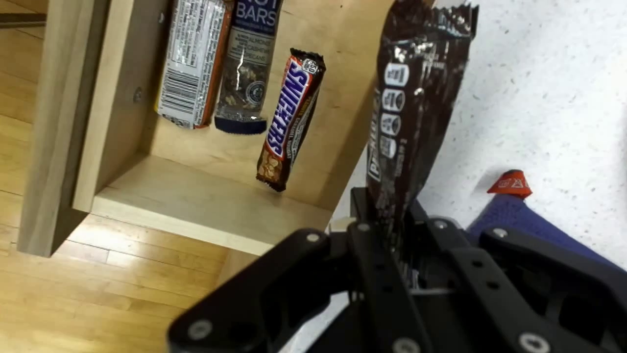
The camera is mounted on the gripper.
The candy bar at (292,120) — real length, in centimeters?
Around 12.3 centimeters
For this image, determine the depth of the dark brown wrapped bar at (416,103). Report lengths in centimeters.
Around 11.3 centimeters
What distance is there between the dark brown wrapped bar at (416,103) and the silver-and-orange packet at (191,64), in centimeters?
Around 21.7 centimeters
